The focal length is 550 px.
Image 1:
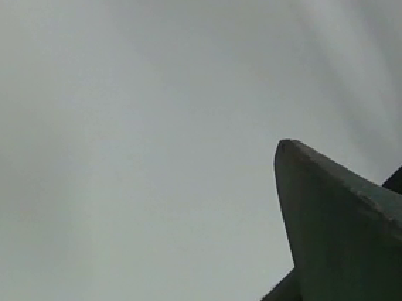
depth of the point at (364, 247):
10 centimetres.
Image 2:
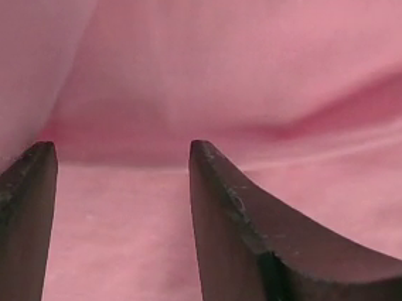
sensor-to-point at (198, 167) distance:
14 centimetres.
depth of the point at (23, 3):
13 centimetres.
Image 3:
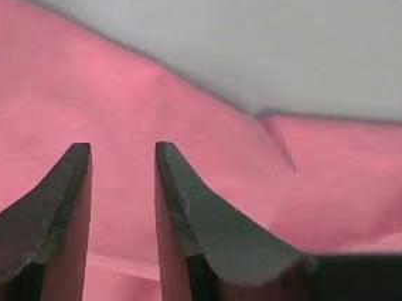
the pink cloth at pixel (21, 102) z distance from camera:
23 centimetres.
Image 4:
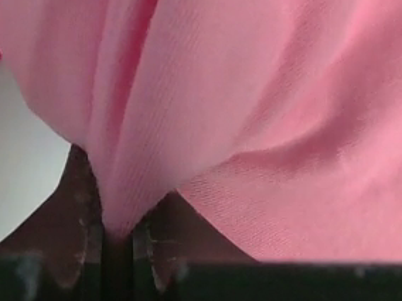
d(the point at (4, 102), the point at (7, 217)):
7 centimetres.
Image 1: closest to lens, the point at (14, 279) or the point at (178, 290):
The point at (14, 279).
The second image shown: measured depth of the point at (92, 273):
18 centimetres.
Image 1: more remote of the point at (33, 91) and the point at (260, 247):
The point at (260, 247).
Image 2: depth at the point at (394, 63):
17 centimetres.
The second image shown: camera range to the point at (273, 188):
20 centimetres.
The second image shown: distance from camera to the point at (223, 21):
15 centimetres.
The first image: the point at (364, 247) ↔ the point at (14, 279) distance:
18 centimetres.
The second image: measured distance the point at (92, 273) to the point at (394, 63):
12 centimetres.
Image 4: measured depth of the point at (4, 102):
28 centimetres.
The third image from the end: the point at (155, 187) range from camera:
18 centimetres.
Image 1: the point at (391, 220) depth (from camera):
10 centimetres.
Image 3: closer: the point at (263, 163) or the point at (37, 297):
The point at (37, 297).
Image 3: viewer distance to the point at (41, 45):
22 centimetres.
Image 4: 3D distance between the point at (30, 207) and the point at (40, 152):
3 centimetres.
